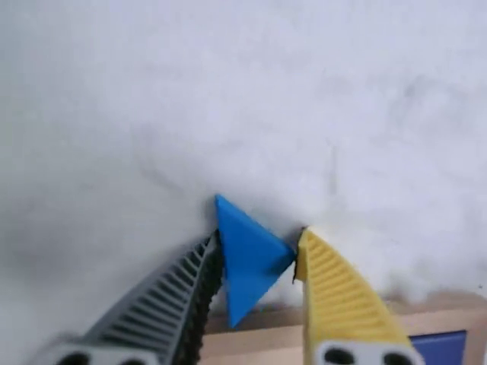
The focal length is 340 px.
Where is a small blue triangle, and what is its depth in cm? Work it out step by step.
Pixel: (257, 256)
Edge pixels: (225, 260), (294, 253)
Size in pixels = sqrt((294 - 225)^2 + (260 - 253)^2) = 69 px
Real size: about 2.3 cm
Depth = focal length * real size / size in pixels = 340 * 2.3 / 69 = 11.3 cm
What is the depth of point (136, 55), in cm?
10.3
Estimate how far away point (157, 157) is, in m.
0.111
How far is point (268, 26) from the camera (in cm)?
10.3
